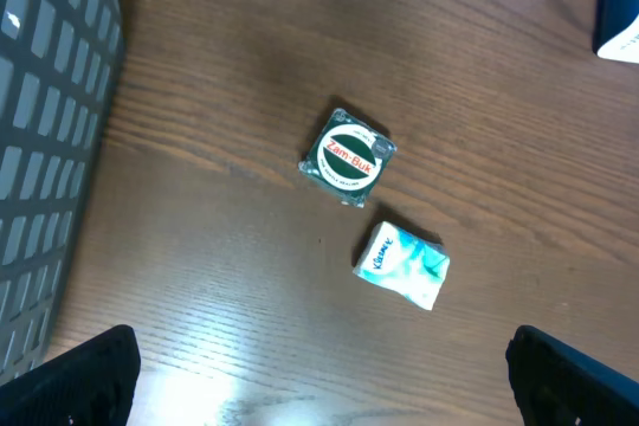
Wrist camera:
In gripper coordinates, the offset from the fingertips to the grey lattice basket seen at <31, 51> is 0.13 m to the left, 0.06 m up and 0.12 m forward.
